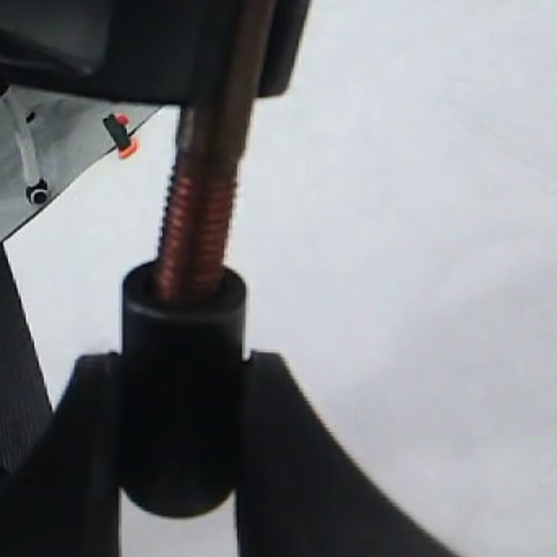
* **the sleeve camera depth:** 0.103 m.
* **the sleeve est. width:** 0.016 m.
